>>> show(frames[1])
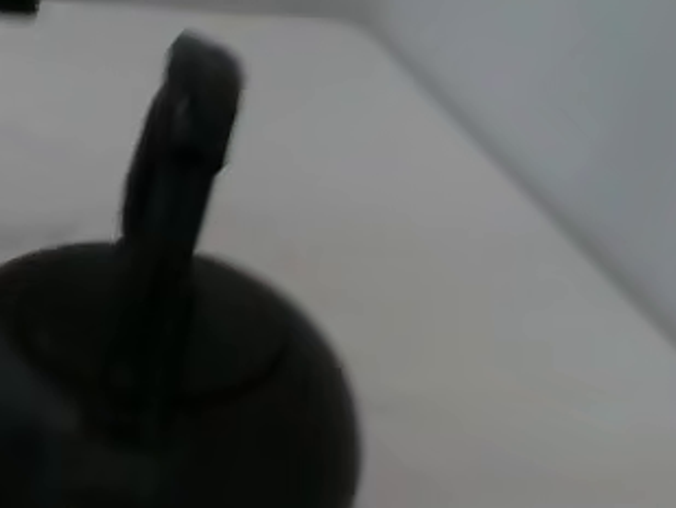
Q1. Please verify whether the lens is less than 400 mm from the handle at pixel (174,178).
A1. Yes

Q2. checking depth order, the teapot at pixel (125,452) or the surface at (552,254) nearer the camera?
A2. The teapot at pixel (125,452)

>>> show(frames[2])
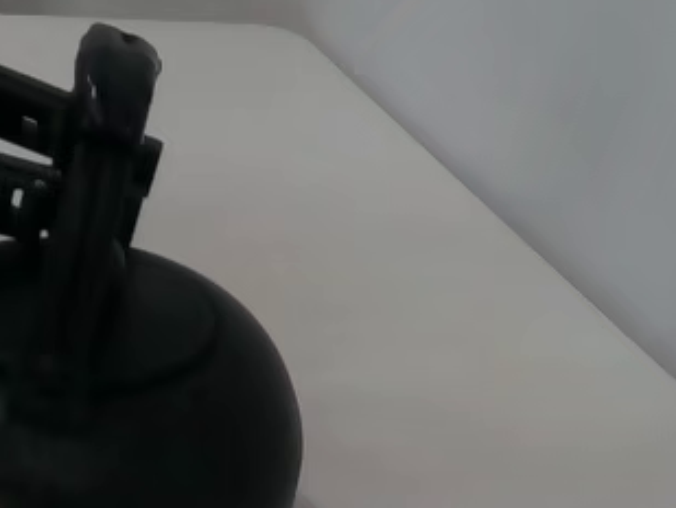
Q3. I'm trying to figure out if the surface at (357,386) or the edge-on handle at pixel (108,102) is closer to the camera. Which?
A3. The edge-on handle at pixel (108,102)

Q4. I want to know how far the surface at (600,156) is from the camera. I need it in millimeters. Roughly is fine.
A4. 559 mm

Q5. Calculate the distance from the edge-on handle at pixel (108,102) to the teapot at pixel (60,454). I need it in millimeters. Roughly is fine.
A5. 83 mm

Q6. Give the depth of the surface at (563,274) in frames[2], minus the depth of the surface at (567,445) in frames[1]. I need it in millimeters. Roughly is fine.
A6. 112 mm

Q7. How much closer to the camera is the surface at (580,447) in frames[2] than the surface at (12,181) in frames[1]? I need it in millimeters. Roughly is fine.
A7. 97 mm

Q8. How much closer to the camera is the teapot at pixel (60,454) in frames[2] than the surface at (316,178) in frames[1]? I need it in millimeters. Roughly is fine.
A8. 318 mm

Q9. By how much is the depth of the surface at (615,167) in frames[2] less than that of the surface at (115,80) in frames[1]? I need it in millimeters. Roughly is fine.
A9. 130 mm

